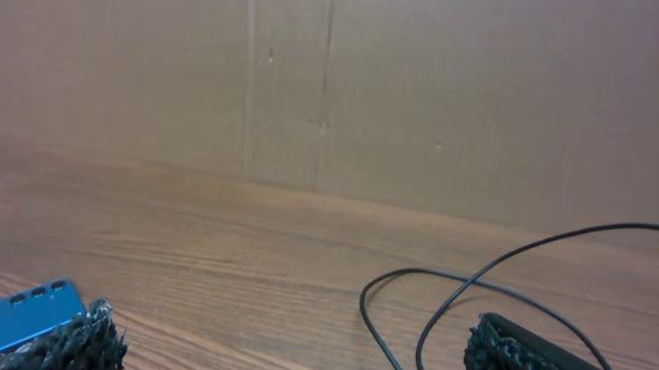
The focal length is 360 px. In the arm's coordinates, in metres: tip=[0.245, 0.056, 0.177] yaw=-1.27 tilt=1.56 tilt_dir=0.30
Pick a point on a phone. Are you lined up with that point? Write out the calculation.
Phone: at (6, 326)
Going straight down, the gripper lands: below the image
Error right in the image ≈ -0.258 m
Error up in the image ≈ 0.171 m
Image right, in the arm's axes = (cos(yaw), sin(yaw)) = (cos(-1.27), sin(-1.27)) = (0.296, -0.955)
Image up, in the arm's axes = (-sin(yaw), cos(yaw)) = (0.955, 0.296)
Move = error right × image right + error up × image up = -0.258 × (0.296, -0.955) + 0.171 × (0.955, 0.296) = (0.087, 0.297) m
New position = tip + move = (0.245, 0.056) + (0.087, 0.297) = (0.332, 0.353) m
Length of the move = √(0.087² + 0.297²) = 0.309 m
Lined up (within 0.02 m)? 0.309 ≥ 0.02, so no
